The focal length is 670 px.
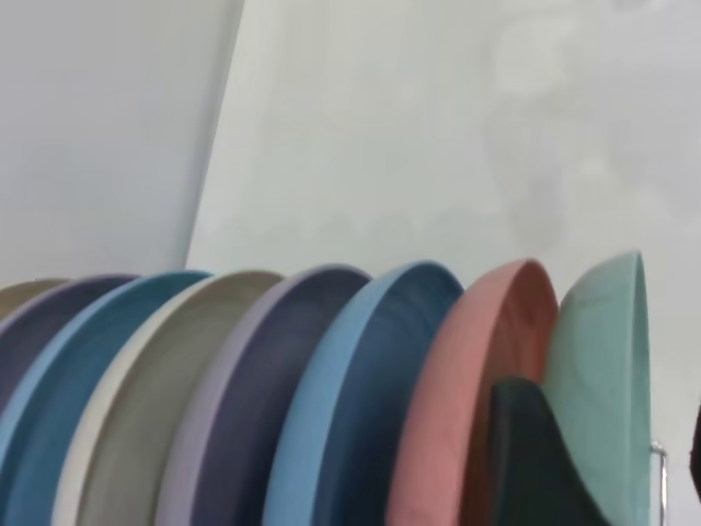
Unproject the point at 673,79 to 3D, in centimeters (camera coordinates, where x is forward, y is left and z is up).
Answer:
(33.1, -15.3, 9.4)

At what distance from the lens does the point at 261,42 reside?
505 mm

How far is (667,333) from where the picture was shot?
11.67 inches

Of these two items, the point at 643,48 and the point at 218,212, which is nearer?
the point at 643,48

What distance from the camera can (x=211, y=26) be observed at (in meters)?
0.540

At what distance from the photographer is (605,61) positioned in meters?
0.351

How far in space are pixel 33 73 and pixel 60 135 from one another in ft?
0.143

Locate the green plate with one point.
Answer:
[608,384]

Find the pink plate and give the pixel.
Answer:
[464,407]

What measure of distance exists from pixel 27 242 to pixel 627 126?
0.398 meters

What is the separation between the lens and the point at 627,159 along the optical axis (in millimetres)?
324

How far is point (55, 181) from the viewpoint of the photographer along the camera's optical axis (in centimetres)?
48.4

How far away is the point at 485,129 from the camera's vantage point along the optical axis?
0.378m

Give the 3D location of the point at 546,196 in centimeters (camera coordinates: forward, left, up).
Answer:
(34.6, -9.6, 3.8)

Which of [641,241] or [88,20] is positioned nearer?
[641,241]

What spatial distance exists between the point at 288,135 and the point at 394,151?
9.4 centimetres

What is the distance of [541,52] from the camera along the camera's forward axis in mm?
373

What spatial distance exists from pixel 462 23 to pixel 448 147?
80 mm
